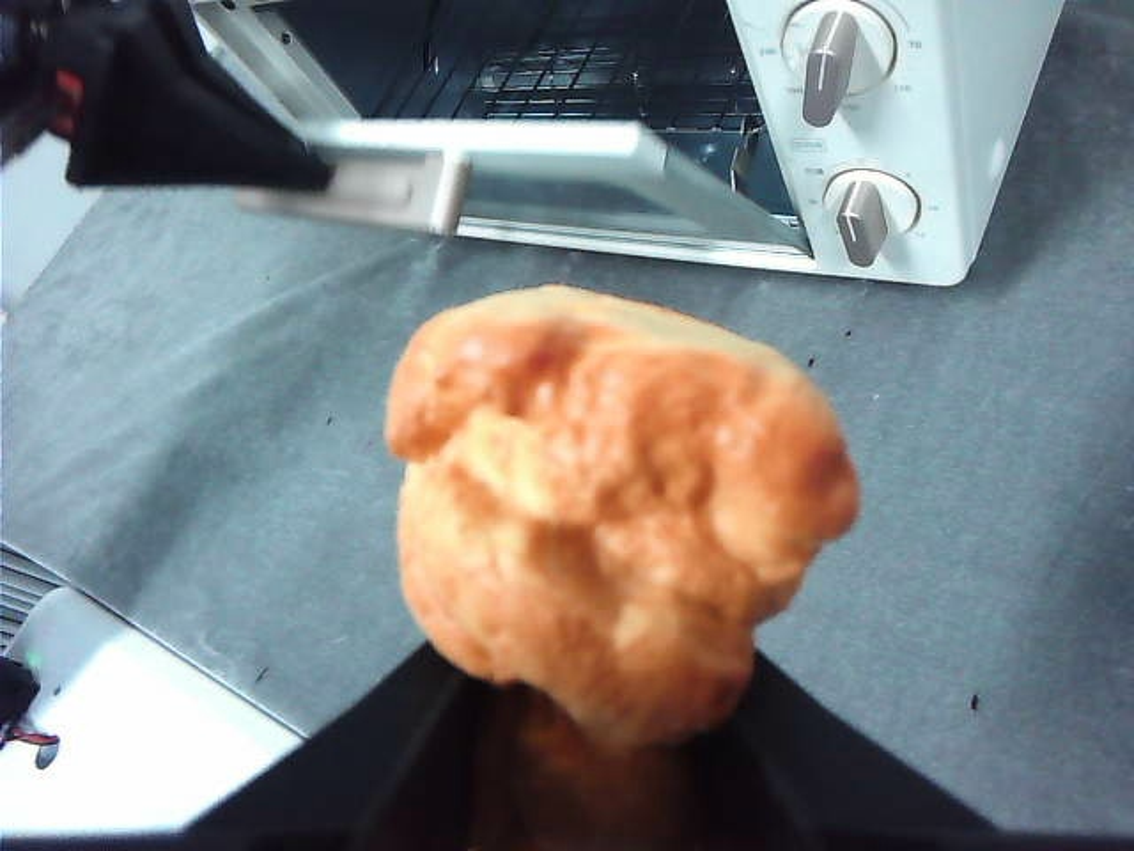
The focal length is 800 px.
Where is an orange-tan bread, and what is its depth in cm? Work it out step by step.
Pixel: (612, 506)
Edge pixels: (390, 395), (791, 596)
Size in pixels = sqrt((791 - 390)**2 + (596 - 395)**2) = 449 px
Real size ~ 4.7 cm
Distance = focal length * real size / size in pixels = 800 * 4.7 / 449 = 8.4 cm
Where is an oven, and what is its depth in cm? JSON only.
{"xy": [957, 124], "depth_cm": 27.2}
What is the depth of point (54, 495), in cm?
60.6
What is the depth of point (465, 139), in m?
0.29
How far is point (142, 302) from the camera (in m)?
0.69
